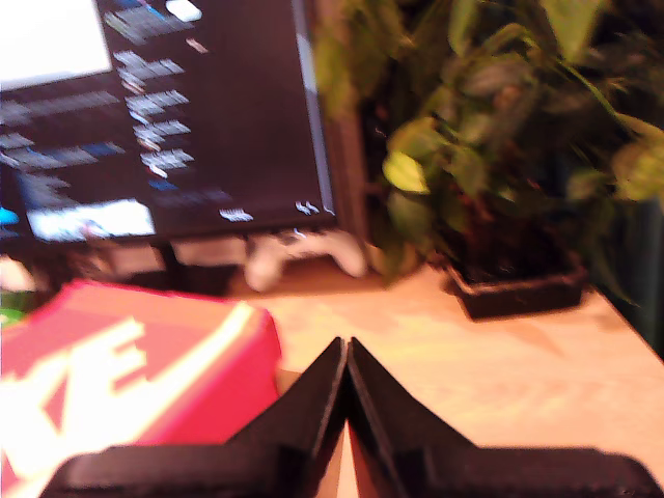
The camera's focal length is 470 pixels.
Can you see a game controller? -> Yes.
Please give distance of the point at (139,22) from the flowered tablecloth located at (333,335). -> I'd need a view that shows the flowered tablecloth, and this one doesn't.
